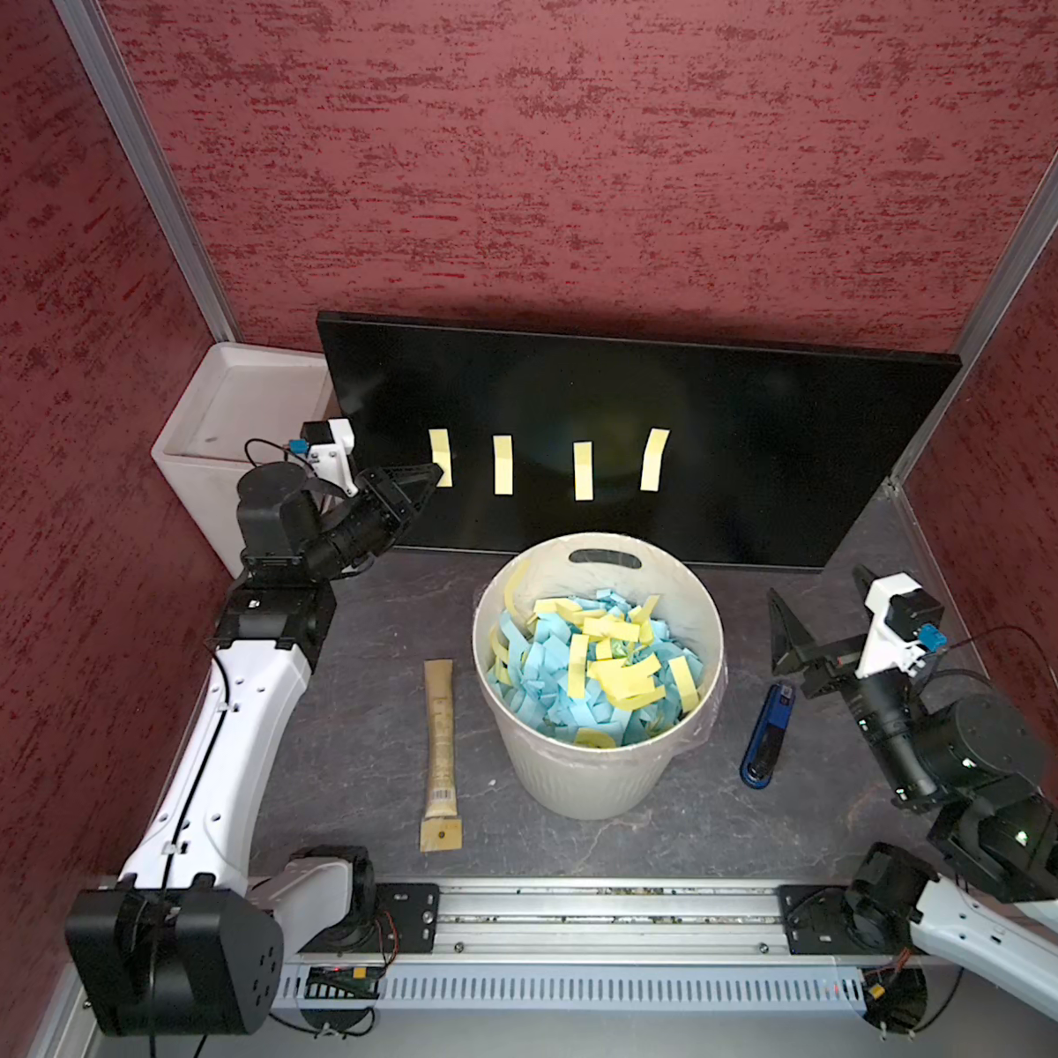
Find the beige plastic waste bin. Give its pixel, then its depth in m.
(574, 780), 0.687 m
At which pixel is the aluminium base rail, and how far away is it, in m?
(512, 922), 0.768 m
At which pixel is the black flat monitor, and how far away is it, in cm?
(724, 446), 123.6 cm
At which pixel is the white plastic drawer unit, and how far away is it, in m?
(241, 412), 0.988 m
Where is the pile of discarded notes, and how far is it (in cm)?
(598, 668), 70.2 cm
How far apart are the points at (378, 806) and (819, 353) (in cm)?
76.0
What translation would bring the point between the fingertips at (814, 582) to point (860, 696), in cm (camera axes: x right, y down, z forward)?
1.0, 9.2, -7.7
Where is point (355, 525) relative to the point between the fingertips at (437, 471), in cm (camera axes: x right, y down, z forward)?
-6.0, 6.1, -9.7
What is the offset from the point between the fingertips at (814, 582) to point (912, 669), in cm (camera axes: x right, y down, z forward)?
3.7, 6.1, -11.0
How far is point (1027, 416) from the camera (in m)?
0.934
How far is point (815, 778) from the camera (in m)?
0.867
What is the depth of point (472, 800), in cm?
84.5
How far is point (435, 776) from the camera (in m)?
0.853
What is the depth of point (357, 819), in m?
0.827
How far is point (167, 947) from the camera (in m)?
0.418
